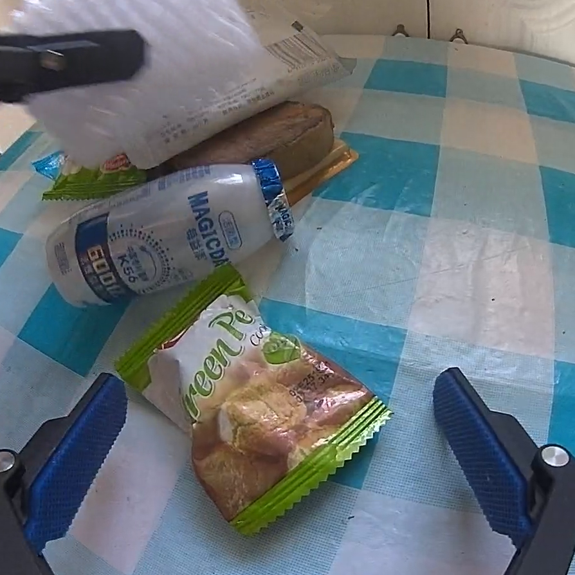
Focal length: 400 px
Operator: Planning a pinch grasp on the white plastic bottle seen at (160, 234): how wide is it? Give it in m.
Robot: 0.039 meters.
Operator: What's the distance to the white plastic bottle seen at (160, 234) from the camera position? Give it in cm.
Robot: 13.3 centimeters.
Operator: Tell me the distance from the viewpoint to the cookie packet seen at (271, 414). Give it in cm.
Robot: 10.3 centimeters.
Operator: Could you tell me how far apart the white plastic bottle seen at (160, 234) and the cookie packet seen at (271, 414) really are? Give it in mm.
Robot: 71 millimeters.
